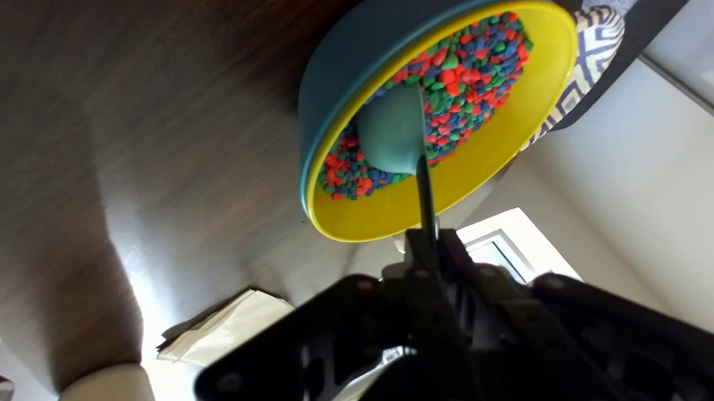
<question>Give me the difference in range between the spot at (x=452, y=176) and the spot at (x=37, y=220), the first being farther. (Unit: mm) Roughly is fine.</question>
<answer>Looks like 99 mm.</answer>
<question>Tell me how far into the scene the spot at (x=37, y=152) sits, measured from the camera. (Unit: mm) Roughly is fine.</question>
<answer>Close to 200 mm.</answer>
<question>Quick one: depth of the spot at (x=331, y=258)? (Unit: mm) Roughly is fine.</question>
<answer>506 mm or so.</answer>
